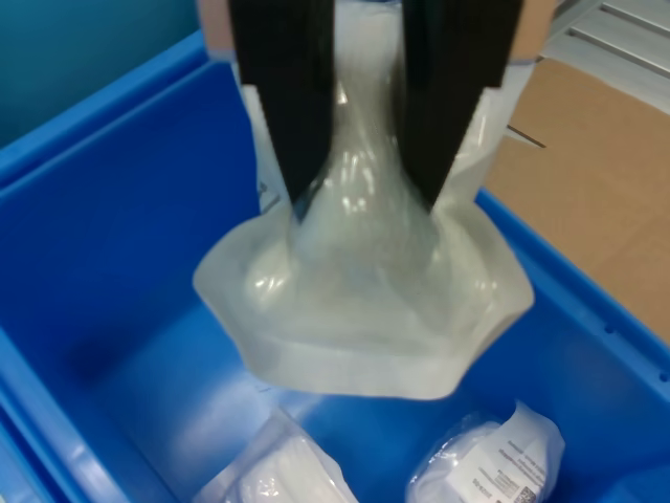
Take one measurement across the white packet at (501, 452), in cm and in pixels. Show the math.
Physical size ~ 5.0 cm
Edge pixels: (436, 452), (562, 452)
Size in the image = 562 - 436 = 126 px
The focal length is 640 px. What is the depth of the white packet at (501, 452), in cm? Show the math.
Depth = focal length * physical size / size in the image = 640 * 5.0 / 126 = 25.4 cm
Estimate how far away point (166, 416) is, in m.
0.29
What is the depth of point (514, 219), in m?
0.20
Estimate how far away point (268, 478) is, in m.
0.23
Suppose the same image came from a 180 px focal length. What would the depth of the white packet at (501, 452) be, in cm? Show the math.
Depth = focal length * physical size / size in the image = 180 * 5.0 / 126 = 7.1 cm
